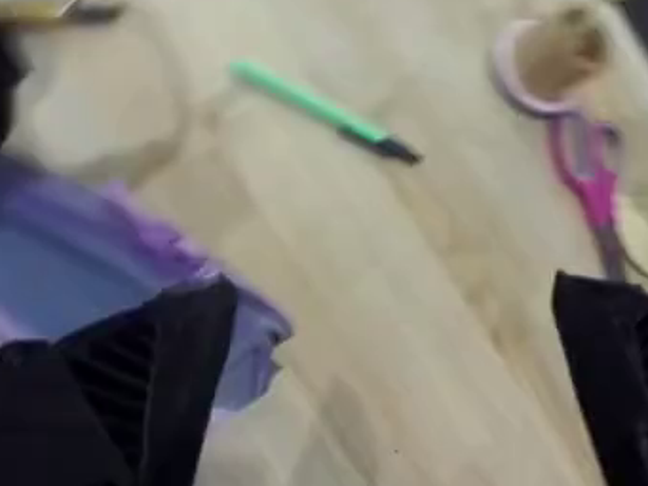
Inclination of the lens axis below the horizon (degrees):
66
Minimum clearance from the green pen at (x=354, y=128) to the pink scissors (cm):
13.0
